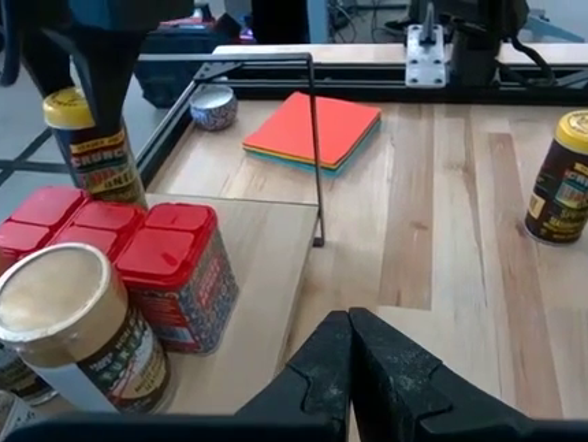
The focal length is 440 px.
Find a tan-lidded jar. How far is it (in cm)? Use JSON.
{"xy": [60, 314], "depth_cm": 19.6}
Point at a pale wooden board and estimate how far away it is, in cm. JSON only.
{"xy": [267, 230], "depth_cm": 37.9}
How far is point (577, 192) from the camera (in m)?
0.35
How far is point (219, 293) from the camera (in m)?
0.30
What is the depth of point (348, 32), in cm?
239.5
